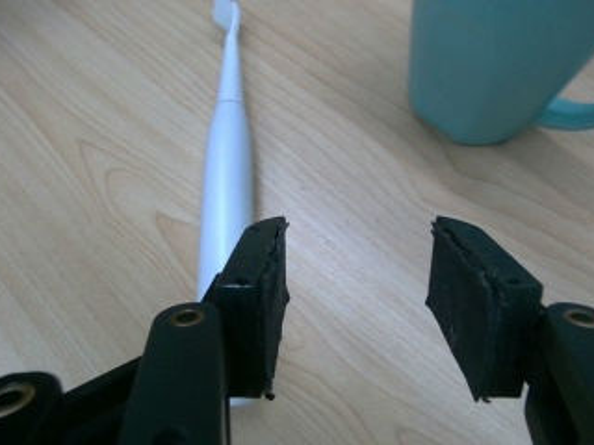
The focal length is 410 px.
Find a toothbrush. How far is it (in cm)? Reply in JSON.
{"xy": [227, 206], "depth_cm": 18.7}
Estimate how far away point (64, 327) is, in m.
0.191
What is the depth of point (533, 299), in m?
0.068
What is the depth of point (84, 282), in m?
0.199
